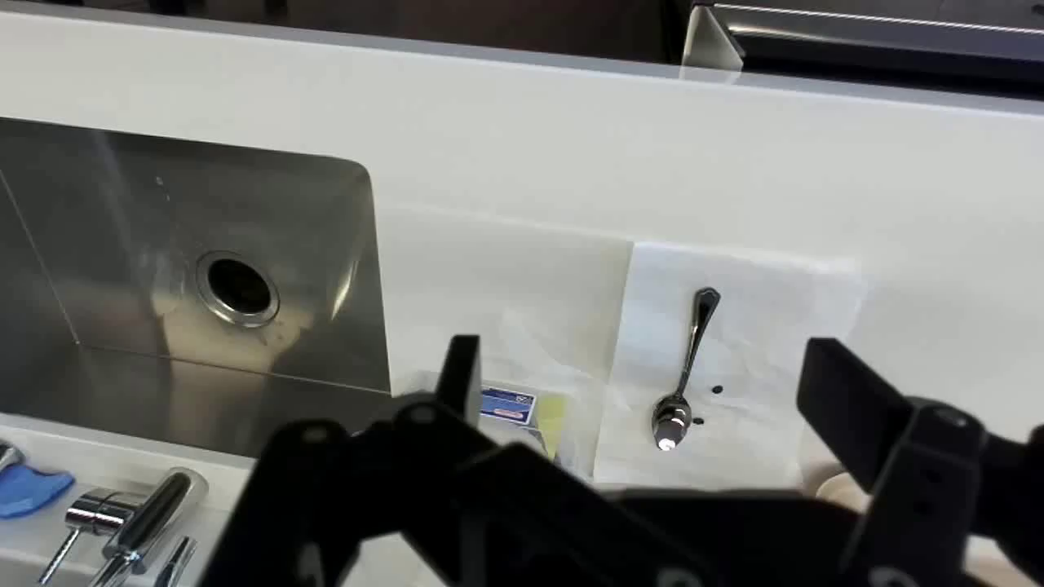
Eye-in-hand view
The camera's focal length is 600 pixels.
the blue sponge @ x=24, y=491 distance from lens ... 685 mm
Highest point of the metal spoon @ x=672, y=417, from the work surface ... 20 mm
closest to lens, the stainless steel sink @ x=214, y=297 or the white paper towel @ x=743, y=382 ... the white paper towel
